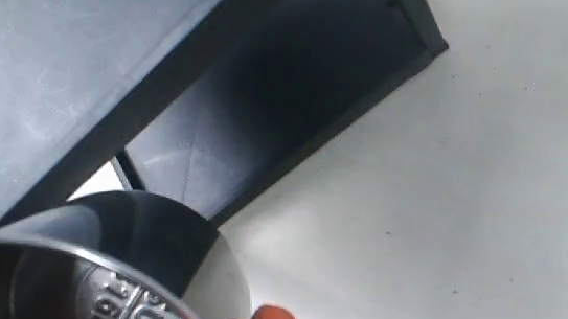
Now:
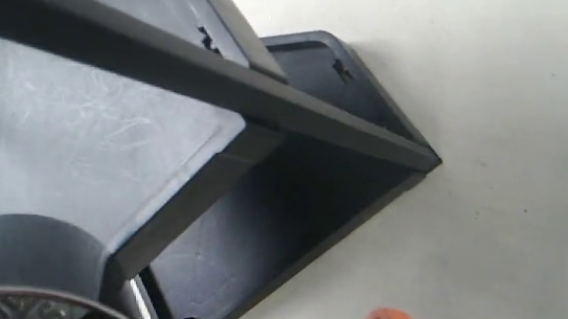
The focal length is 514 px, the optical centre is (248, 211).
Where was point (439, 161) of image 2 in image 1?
[446, 47]
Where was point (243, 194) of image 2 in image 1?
[243, 89]
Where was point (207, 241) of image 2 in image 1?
[203, 138]
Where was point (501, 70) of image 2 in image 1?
out of view
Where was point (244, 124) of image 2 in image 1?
out of view
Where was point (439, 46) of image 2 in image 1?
out of view
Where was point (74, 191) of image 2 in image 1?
[113, 13]
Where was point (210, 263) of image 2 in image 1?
[206, 160]
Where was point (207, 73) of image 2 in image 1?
out of view
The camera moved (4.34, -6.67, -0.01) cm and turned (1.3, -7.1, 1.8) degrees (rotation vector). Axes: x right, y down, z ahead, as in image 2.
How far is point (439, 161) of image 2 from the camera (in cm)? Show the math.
Same point in image 1: (446, 47)
Lens distortion: small
With the camera's turn undone = (446, 47) rotated by (-1.3, 7.1, -1.8) degrees = (516, 43)
Disparity in y = 43 - 161 = -118 px
Pixels from centre = 43 - 211 = -168 px
Depth = (focal length * move down - pixels from centre * move ahead) / disparity = (514 * (-6.67) - (-168) * (-0.01)) / (-118) = (-3428.38 - 1.68) / (-118) = -3430.06 / (-118) = 29.1 cm
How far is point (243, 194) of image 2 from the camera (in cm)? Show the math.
Same point in image 1: (243, 89)
Lens distortion: small
With the camera's turn undone = (243, 89) rotated by (-1.3, 7.1, -1.8) degrees = (303, 100)
Disparity in y = 100 - 194 = -94 px
Pixels from centre = 100 - 211 = -111 px
Depth = (focal length * move down - pixels from centre * move ahead) / disparity = (514 * (-6.67) - (-111) * (-0.01)) / (-94) = (-3428.38 - 1.11) / (-94) = -3429.49 / (-94) = 36.5 cm
